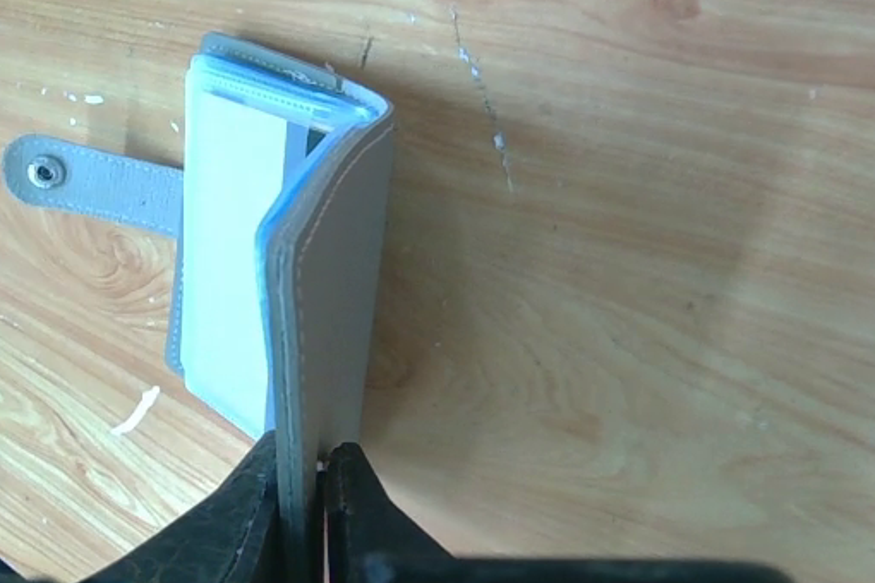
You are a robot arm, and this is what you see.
Which side of the fingers is the card holder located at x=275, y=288 on, and how far over?
=> Left: 0.3 centimeters.
Guess how far the card holder is from the lens.
A. 10.1 centimeters
B. 5.5 centimeters
=> A
